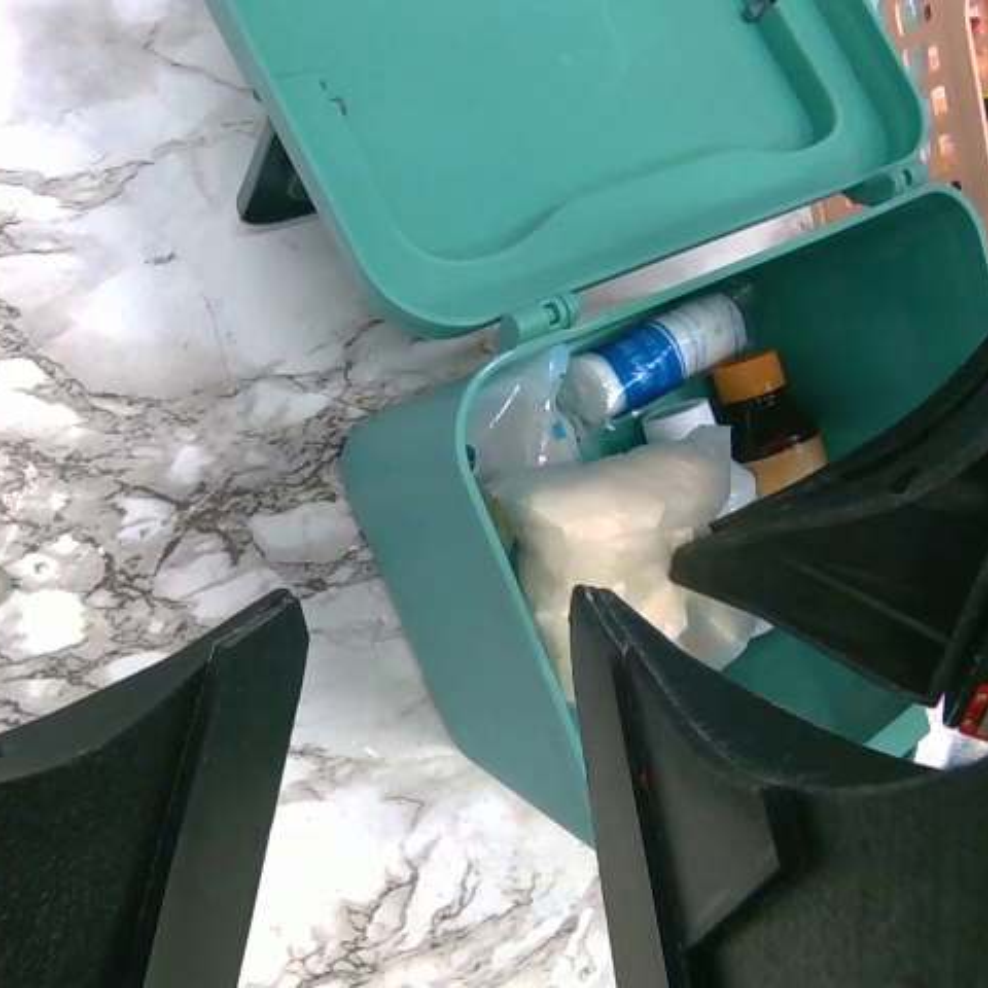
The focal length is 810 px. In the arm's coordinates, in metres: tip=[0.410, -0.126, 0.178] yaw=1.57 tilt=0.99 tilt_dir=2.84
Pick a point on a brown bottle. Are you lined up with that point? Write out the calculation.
Brown bottle: at (777, 437)
Where the gripper would land if it went straight down: (268, 577)
Gap right in the picture ≈ 0.206 m
Gap up in the picture ≈ 0.057 m
Picture right, in the arm's axes = (cos(yaw), sin(yaw)) = (cos(1.57), sin(1.57)) = (0.001, 1.000)
Picture up, in the arm's axes = (-sin(yaw), cos(yaw)) = (-1.000, 0.001)
Move = gap right × picture right + gap up × picture up = 0.206 × (0.001, 1.000) + 0.057 × (-1.000, 0.001) = (-0.057, 0.206) m
Goal = tip + move = (0.410, -0.126) + (-0.057, 0.206) = (0.353, 0.080) m
Distance to move = √((-0.057)² + 0.206²) = 0.214 m
Lined up (within 0.02 m)? 0.214 ≥ 0.02, so no
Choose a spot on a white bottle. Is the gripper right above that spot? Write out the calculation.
White bottle: at (616, 379)
Where the gripper would land if it went straight down: (268, 577)
Gap right in the picture ≈ 0.128 m
Gap up in the picture ≈ 0.076 m
Picture right, in the arm's axes = (cos(yaw), sin(yaw)) = (cos(1.57), sin(1.57)) = (0.001, 1.000)
Picture up, in the arm's axes = (-sin(yaw), cos(yaw)) = (-1.000, 0.001)
Move = gap right × picture right + gap up × picture up = 0.128 × (0.001, 1.000) + 0.076 × (-1.000, 0.001) = (-0.076, 0.128) m
Goal = tip + move = (0.410, -0.126) + (-0.076, 0.128) = (0.334, 0.002) m
Distance to move = √((-0.076)² + 0.128²) = 0.149 m
Lined up (within 0.02 m)? 0.149 ≥ 0.02, so no
